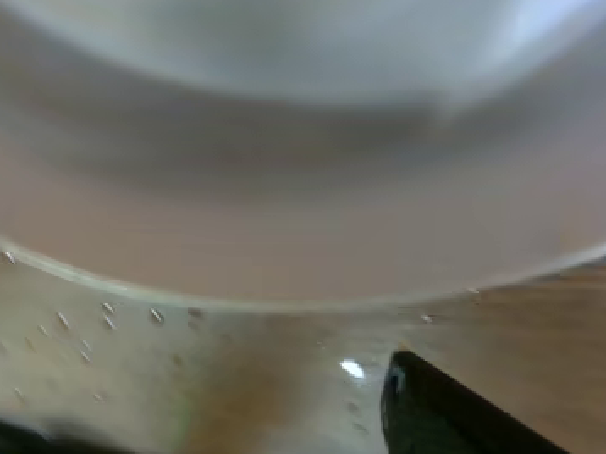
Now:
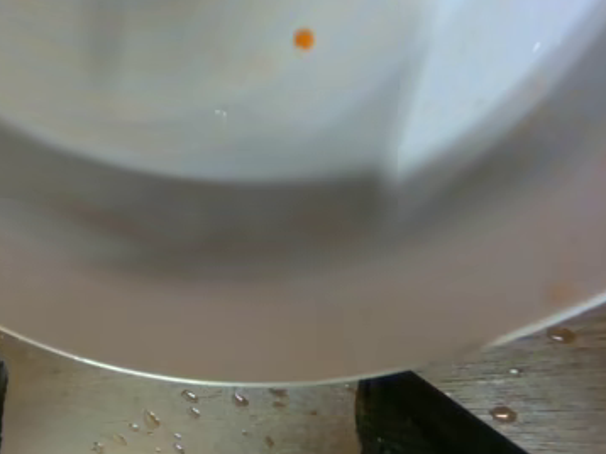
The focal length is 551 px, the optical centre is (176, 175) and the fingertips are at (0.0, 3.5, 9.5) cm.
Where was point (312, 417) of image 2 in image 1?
[222, 340]
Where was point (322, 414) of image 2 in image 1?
[233, 338]
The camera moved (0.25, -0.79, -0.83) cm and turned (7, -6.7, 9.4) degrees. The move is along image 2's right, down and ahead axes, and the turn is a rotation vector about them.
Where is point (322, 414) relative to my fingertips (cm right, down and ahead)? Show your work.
Same point in image 1: (233, 338)
Lens distortion: small
Corrected for the turn = (233, 338) rotated by (-7, 6.7, -9.4) degrees = (337, 401)
Shift in x = 337 - 322 = 15 px
Pixels from centre = 337 - 176 = 161 px
Depth = (focal length * move right - pixels from centre * move ahead) / shift = (551 * 0.25 - 161 * (-0.83)) / 15 = (137.75 - (-133.63)) / 15 = 271.38 / 15 = 18.1 cm
Right of the camera = (x - centre x) * depth / focal length = (322 - 176) * 18.1 / 551 = 4.8 cm
Down from the camera = (y - centre y) * depth / focal length = (414 - 175) * 18.1 / 551 = 7.9 cm
From the fingertips = (right, down, depth) - fingertips = (4.8, 7.9, 18.1) - (0.0, 3.5, 9.5) = (4.8, 4.4, 8.6) cm
If I closed now, would that point be between the fingertips? no
